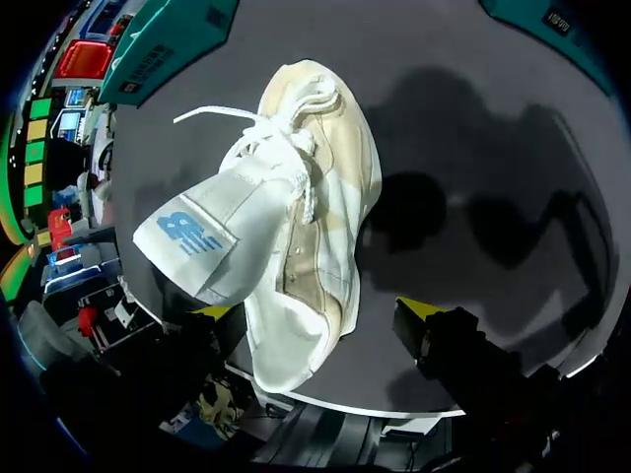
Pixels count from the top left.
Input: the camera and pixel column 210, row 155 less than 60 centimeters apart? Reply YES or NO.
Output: YES
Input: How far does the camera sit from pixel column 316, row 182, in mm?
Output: 129 millimeters
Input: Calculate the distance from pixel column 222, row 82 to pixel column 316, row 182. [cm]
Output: 25.2 centimeters
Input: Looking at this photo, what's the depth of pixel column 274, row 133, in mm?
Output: 112 millimeters
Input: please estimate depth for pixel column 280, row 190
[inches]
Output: 4.3 inches
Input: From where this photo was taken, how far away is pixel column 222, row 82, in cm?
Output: 22.8 centimeters
